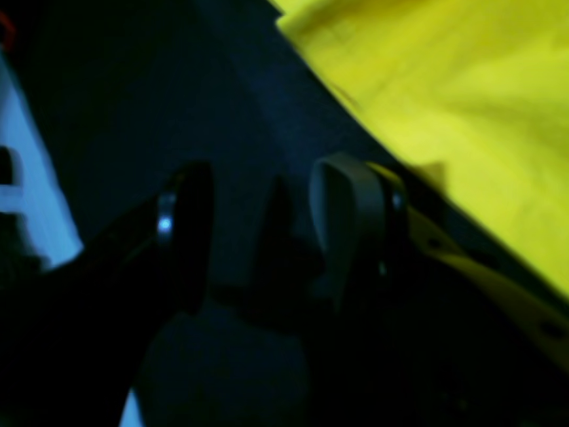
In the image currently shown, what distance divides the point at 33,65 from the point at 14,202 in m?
0.151

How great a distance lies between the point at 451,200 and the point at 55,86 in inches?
14.69

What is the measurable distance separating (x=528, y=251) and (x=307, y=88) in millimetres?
117

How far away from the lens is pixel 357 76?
156 millimetres

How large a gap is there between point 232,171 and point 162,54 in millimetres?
107

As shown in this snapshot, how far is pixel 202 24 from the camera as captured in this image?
219 millimetres

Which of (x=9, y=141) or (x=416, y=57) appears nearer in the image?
(x=416, y=57)

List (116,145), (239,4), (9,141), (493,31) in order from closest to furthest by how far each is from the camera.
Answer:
(493,31), (239,4), (116,145), (9,141)

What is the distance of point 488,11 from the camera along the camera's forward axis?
0.129 m

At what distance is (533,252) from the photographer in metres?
0.121

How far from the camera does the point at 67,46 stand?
0.327 meters

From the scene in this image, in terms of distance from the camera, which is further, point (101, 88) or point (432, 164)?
point (101, 88)

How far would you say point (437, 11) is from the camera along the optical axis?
139 millimetres

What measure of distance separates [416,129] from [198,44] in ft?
0.496

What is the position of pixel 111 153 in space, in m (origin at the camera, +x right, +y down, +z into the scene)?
(-0.139, -0.048, 0.283)

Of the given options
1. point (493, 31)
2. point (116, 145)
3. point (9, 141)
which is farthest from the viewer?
point (9, 141)

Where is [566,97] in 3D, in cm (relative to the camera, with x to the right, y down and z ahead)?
(9.0, -3.7, 11.4)

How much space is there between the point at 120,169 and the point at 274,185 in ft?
0.497

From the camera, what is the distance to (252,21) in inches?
7.72

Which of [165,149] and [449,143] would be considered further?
[165,149]

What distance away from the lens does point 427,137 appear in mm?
141

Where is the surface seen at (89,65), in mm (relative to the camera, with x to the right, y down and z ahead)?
(-169, -128, 303)

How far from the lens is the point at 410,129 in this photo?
14.6 cm
